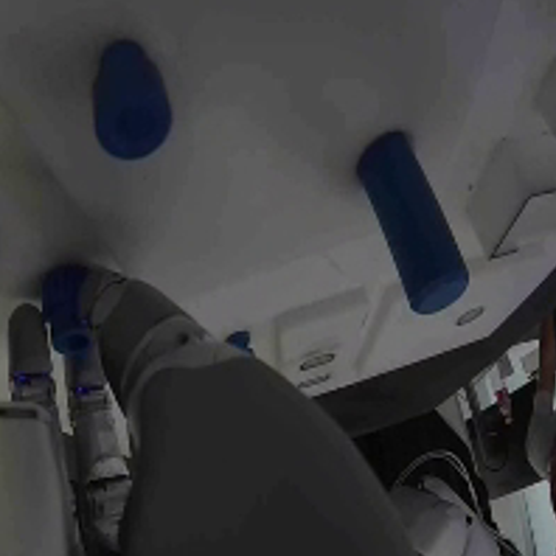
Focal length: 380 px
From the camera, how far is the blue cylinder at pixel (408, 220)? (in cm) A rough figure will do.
Somewhere near 10cm.
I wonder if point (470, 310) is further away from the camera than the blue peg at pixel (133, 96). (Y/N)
Y
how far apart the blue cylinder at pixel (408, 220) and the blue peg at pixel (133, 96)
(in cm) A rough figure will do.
It's about 7cm.
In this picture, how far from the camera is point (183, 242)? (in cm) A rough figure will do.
Roughly 11cm.
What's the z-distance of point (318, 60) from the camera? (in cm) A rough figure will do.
Somewhere near 8cm.
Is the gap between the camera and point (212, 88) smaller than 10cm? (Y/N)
Y
